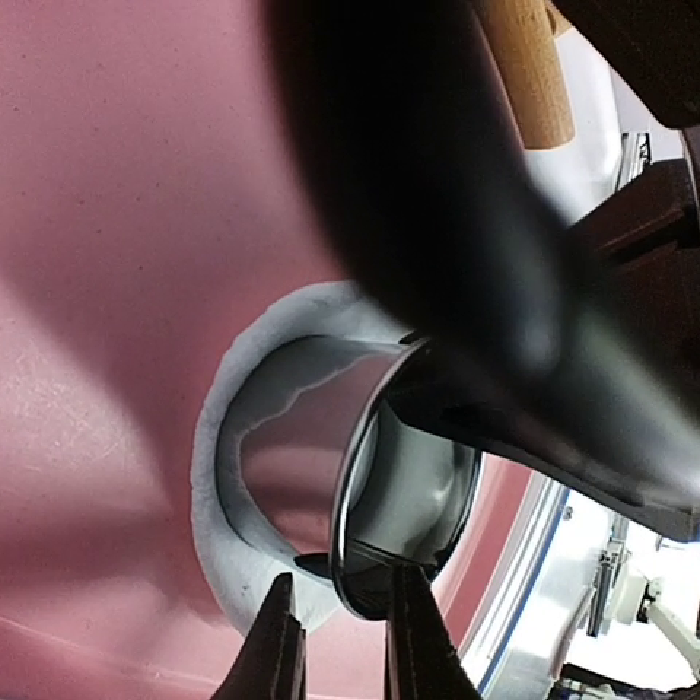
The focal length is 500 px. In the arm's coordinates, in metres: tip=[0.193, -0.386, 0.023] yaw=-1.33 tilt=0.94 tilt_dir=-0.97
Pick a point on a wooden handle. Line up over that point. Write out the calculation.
Wooden handle: pixel (519, 32)
Spot straight below the gripper: (269, 555)
Gap right in the image ≈ 0.123 m
Gap up in the image ≈ 0.164 m
Image right, in the arm's axes = (cos(yaw), sin(yaw)) = (cos(-1.33), sin(-1.33)) = (0.238, -0.971)
Image up, in the arm's axes = (-sin(yaw), cos(yaw)) = (0.971, 0.238)
Move = gap right × image right + gap up × image up = 0.123 × (0.238, -0.971) + 0.164 × (0.971, 0.238) = (0.189, -0.080) m
Target = tip + move = (0.193, -0.386) + (0.189, -0.080) = (0.382, -0.466) m
Length of the move = √(0.189² + (-0.080)²) = 0.205 m
Already lined up (within 0.02 m)? 0.205 ≥ 0.02, so no
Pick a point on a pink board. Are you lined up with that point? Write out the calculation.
Pink board: pixel (101, 215)
Spot straight below the gripper: (269, 555)
Gap right in the image ≈ -0.033 m
Gap up in the image ≈ 0.074 m
Image right, in the arm's axes = (cos(yaw), sin(yaw)) = (cos(-1.33), sin(-1.33)) = (0.238, -0.971)
Image up, in the arm's axes = (-sin(yaw), cos(yaw)) = (0.971, 0.238)
Move = gap right × image right + gap up × image up = -0.033 × (0.238, -0.971) + 0.074 × (0.971, 0.238) = (0.064, 0.050) m
Target = tip + move = (0.193, -0.386) + (0.064, 0.050) = (0.257, -0.336) m
Length of the move = √(0.064² + 0.050²) = 0.081 m
Lined up (within 0.02 m)? 0.081 ≥ 0.02, so no
